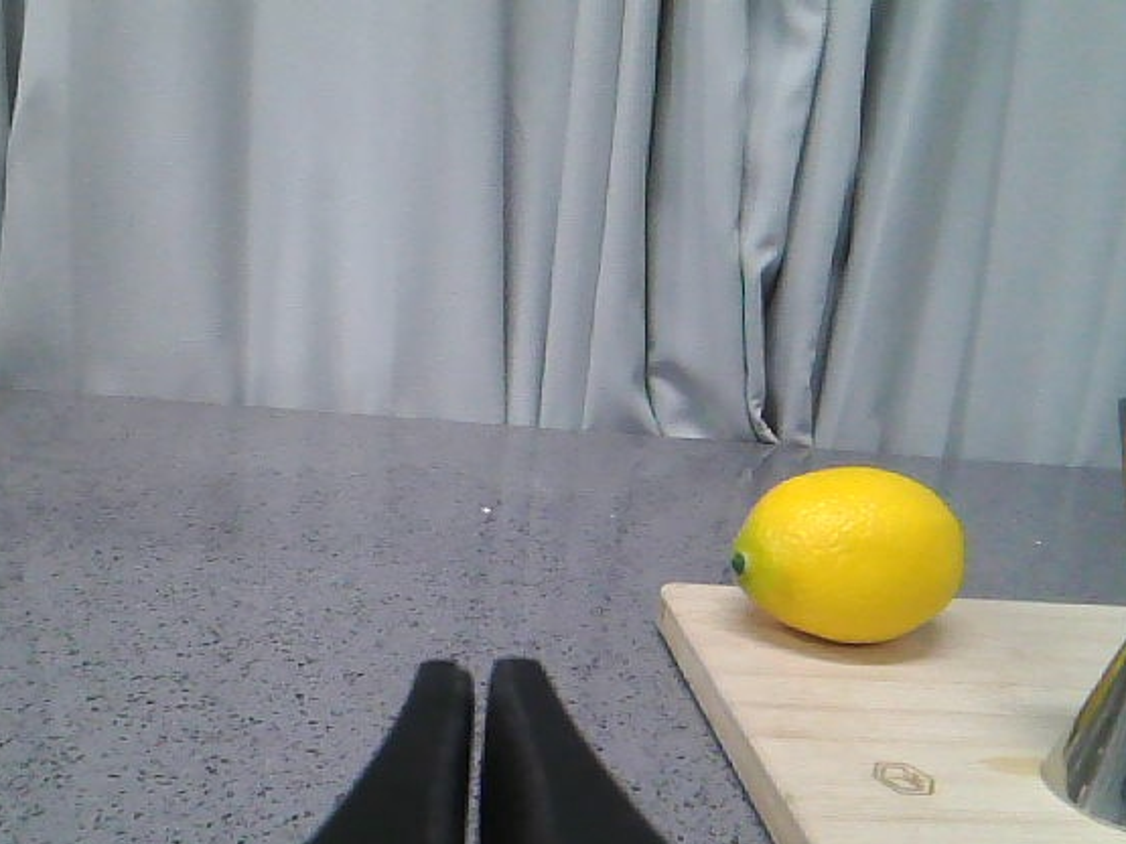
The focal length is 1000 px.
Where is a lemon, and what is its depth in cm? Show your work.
Location: (849, 552)
Edge pixels: (733, 554), (964, 554)
Span in the image = 964 - 733 = 231 px
Actual span ≈ 8.4 cm
Depth = focal length * actual span / span in the image = 1000 * 8.4 / 231 = 36.4 cm
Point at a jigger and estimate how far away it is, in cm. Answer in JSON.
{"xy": [1086, 769], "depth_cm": 29.1}
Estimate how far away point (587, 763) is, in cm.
8.9
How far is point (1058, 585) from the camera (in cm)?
51.7
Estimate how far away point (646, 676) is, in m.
0.381
